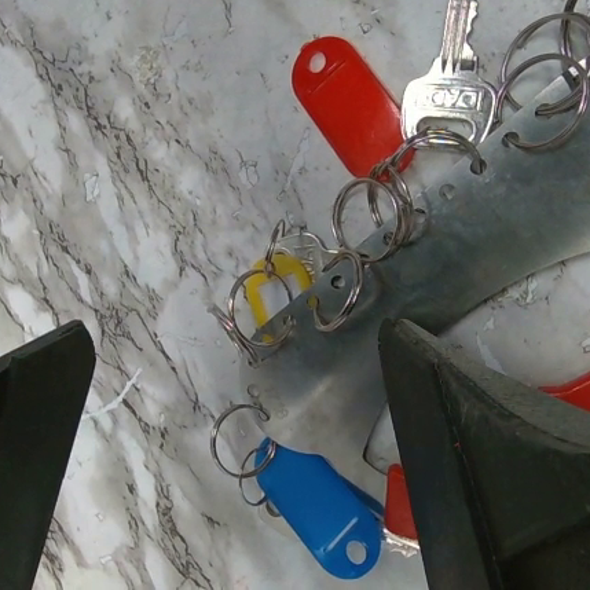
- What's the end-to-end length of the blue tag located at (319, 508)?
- It's about 0.047 metres long.
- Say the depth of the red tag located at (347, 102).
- 0.159 metres, roughly.
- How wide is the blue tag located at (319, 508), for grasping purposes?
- I'd estimate 0.022 metres.
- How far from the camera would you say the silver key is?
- I'd estimate 0.148 metres.
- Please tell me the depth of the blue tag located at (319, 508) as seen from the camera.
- The blue tag located at (319, 508) sits about 0.162 metres away.
